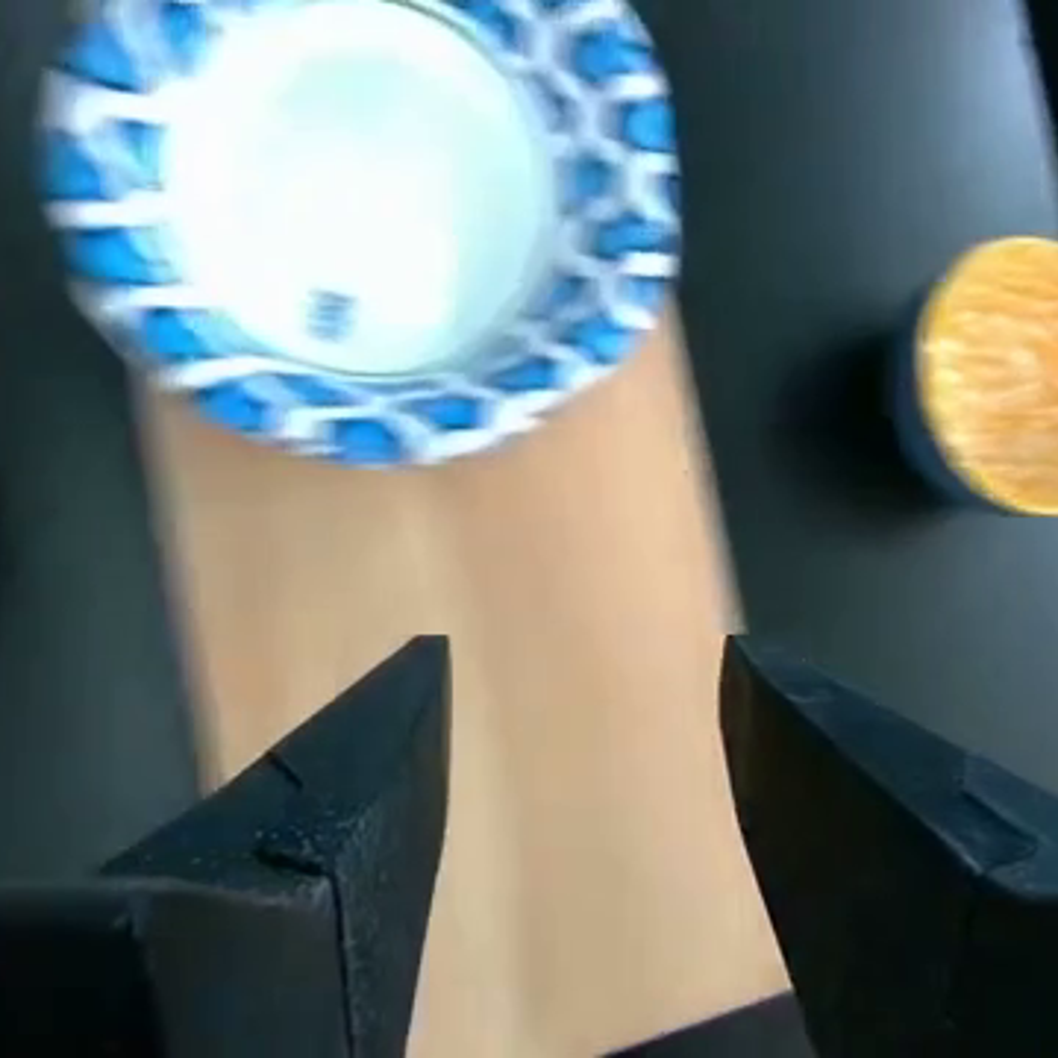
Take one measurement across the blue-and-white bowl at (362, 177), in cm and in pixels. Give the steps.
Real size ≈ 18.8 cm
Edges: (60, 232), (677, 232)
Apparent size = 677 - 60 = 617 px
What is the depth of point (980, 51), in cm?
48.2
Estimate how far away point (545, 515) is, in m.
0.353
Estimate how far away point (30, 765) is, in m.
0.341
